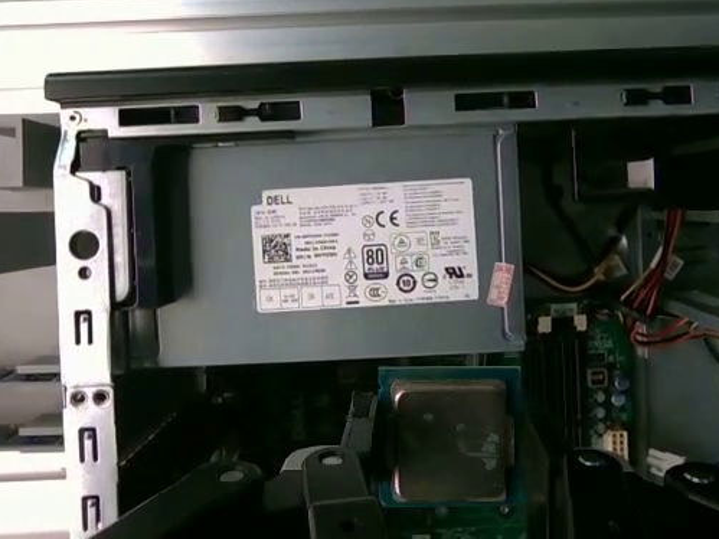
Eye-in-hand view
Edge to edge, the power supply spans 3.0 inches.
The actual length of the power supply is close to 4.5 inches.
